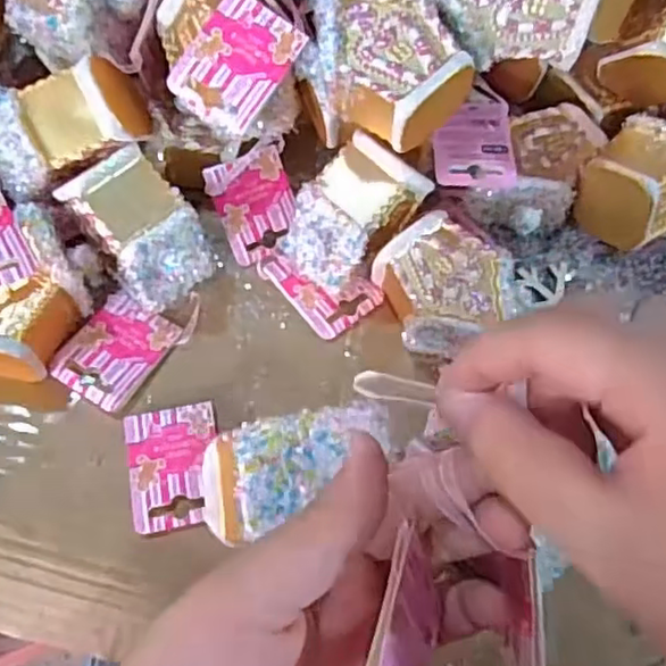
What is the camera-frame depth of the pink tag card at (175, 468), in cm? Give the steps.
Edge pixels: (169, 408), (169, 533)
Physical size across the line of sight ≈ 6.3 cm
Apparent size = 533 − 408 = 125 px
Focal length ≈ 750 px
Depth = focal length × physical size / apparent size = 750 × 6.3 / 125 = 37.8 cm
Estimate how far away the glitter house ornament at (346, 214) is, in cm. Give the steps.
Edge pixels: (396, 156), (299, 273)
Physical size across the line of sight ≈ 8.6 cm
Apparent size = √((396 − 299)² + (273 − 156)²) = 152 px
Depth = focal length × physical size / apparent size = 750 × 8.6 / 152 = 42.4 cm
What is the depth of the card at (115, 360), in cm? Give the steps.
Edge pixels: (196, 302), (99, 409)
Physical size across the line of sight ≈ 7.8 cm
Apparent size = √((196 − 99)² + (409 − 302)²) = 144 px
Depth = focal length × physical size / apparent size = 750 × 7.8 / 144 = 40.6 cm
